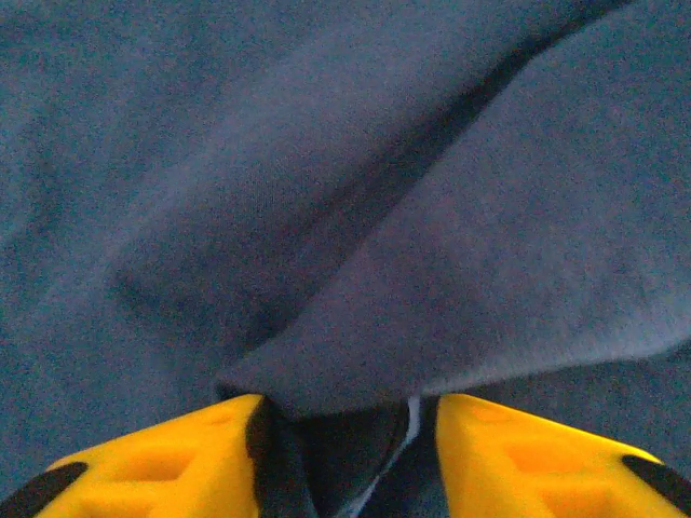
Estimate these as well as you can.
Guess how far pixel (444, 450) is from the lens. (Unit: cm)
About 8.5 centimeters.
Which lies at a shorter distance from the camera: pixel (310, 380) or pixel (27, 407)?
Pixel (310, 380).
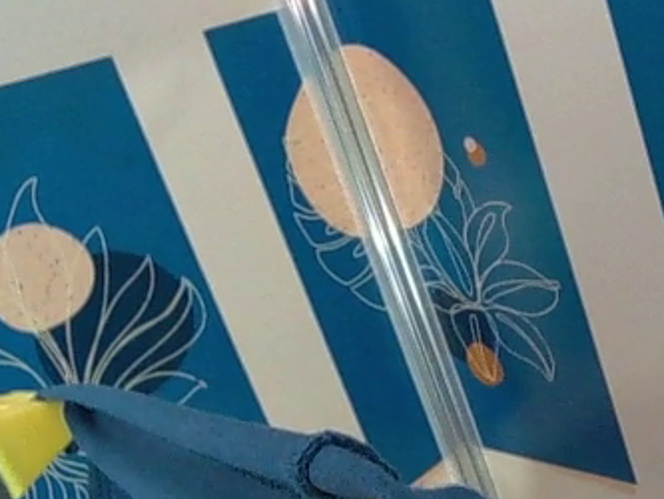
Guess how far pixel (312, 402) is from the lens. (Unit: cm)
About 93.5 centimeters.
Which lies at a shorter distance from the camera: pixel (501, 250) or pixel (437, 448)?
Pixel (501, 250).
